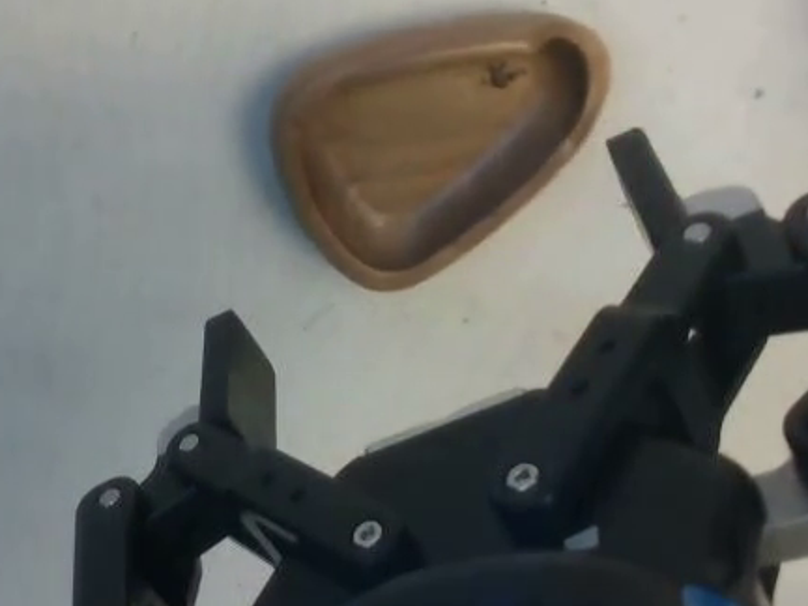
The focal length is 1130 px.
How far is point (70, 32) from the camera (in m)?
0.320
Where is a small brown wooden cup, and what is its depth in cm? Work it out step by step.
Position in the image: (442, 137)
Endpoints: (299, 220), (573, 21)
Size in pixels = sqrt((573 - 299)^2 + (220 - 21)^2) = 339 px
Real size: about 9.4 cm
Distance = focal length * real size / size in pixels = 1130 * 9.4 / 339 = 31.3 cm
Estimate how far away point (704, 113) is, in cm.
34.3
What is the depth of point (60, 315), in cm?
37.3
